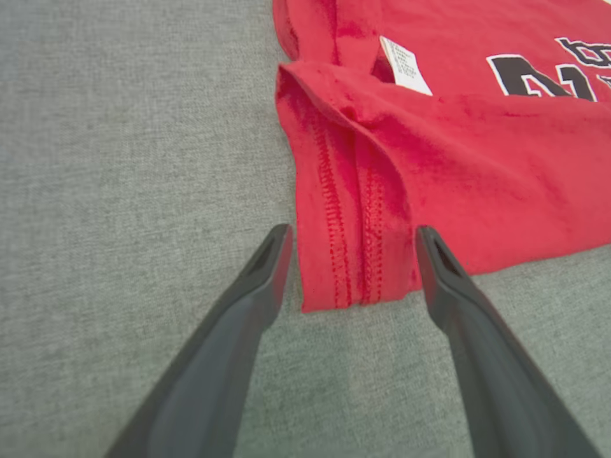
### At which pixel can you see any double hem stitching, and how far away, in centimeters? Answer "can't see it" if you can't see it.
(351, 254), 12.1 centimeters

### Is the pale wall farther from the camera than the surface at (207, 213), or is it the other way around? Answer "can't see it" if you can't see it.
can't see it

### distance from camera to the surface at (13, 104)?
13.1 centimeters

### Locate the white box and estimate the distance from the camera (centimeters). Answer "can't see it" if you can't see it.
can't see it

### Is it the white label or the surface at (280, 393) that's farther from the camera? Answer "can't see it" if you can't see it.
the white label

